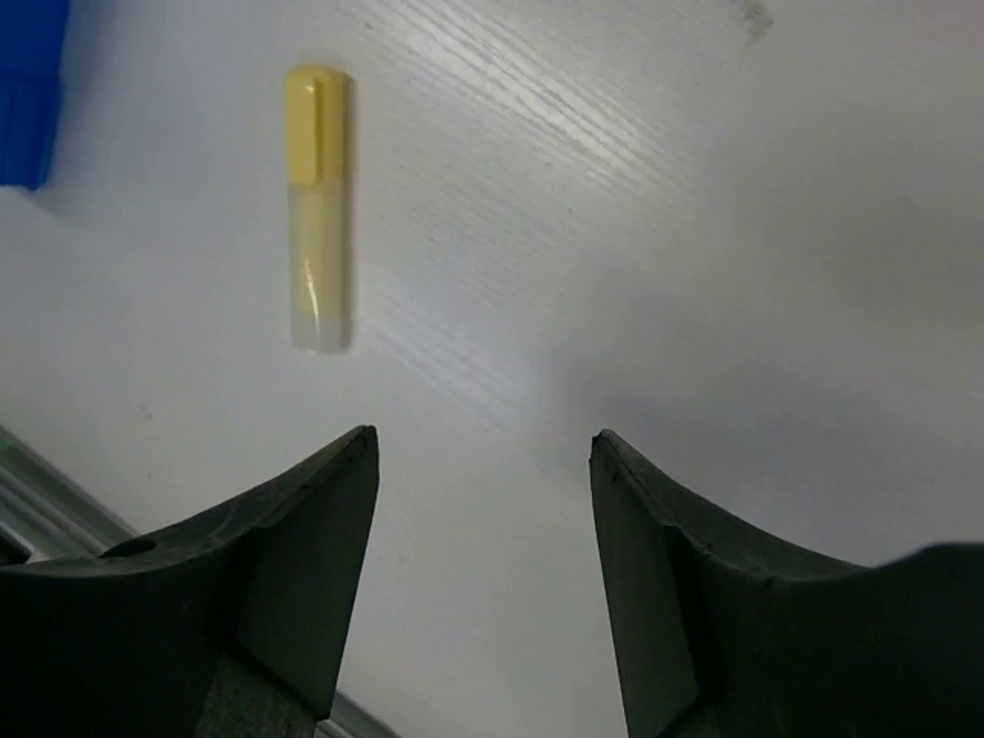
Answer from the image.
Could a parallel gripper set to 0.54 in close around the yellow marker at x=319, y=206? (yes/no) no
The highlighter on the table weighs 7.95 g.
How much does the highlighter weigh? The highlighter weighs 7.95 g.
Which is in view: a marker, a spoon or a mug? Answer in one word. Marker
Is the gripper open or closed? Open
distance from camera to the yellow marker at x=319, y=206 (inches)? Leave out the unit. 9.7
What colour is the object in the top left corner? Blue
